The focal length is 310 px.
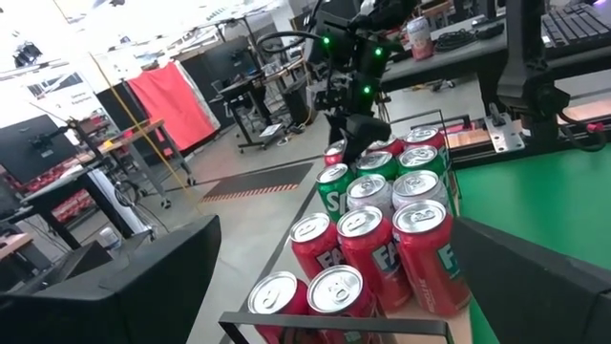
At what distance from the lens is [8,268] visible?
209.5 cm

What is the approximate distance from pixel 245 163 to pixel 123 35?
2981 mm

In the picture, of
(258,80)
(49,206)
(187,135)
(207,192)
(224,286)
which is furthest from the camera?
(187,135)

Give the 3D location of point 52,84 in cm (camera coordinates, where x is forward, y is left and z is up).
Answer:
(450.0, 376.0, 132.4)

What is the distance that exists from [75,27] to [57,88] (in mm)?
944

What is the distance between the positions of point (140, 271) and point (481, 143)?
2.451 ft

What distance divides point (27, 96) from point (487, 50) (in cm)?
570.0

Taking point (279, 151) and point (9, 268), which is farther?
point (279, 151)

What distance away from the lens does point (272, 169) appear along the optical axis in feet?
11.704

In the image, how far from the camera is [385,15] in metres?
0.437

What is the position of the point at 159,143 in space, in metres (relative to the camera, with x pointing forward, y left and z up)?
(4.414, 2.126, 0.440)

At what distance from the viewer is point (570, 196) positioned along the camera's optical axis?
478mm

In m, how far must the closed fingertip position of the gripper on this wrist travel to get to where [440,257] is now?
0.241

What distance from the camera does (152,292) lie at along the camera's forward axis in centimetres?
6.8

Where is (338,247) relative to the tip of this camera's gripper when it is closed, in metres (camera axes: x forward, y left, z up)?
(0.264, -0.027, -0.070)

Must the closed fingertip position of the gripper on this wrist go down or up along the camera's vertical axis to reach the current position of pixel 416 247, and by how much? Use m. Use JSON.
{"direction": "down", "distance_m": 0.054}

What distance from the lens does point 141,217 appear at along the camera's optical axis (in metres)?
3.508

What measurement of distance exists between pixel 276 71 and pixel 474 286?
4.852m

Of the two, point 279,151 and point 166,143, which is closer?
point 279,151

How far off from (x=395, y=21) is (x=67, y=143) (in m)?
3.217

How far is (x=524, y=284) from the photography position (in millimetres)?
75

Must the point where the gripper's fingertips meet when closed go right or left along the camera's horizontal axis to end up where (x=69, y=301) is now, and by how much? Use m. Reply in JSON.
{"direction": "left", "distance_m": 0.048}

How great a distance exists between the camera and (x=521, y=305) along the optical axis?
76mm

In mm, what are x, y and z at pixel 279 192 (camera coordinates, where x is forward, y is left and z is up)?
(2974, 277, -173)

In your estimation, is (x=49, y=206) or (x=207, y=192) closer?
(x=49, y=206)

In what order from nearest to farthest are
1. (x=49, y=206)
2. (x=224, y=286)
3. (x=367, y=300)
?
1. (x=367, y=300)
2. (x=224, y=286)
3. (x=49, y=206)

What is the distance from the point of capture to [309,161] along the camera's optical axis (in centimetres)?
336.0
